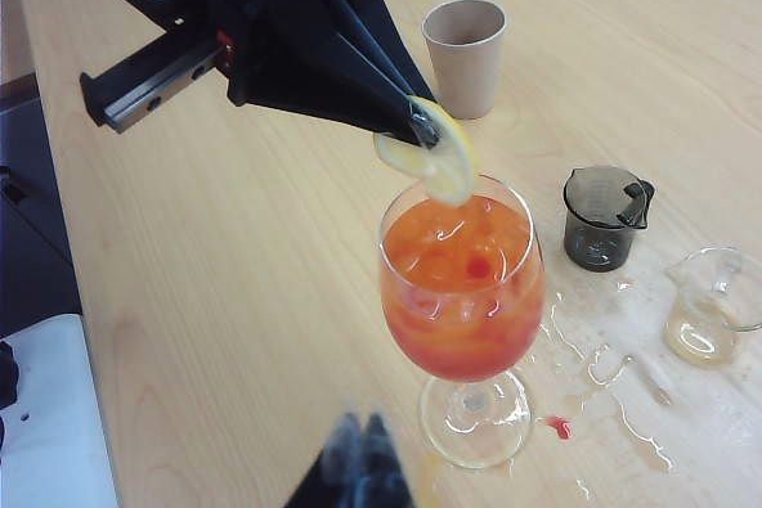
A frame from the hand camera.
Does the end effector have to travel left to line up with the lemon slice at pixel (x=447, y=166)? No
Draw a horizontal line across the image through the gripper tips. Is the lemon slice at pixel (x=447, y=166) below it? No
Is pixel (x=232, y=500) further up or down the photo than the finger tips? Down
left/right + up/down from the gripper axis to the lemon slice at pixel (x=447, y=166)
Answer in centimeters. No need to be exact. 2 cm right, then 3 cm down
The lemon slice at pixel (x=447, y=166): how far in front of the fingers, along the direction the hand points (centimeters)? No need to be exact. 15 cm
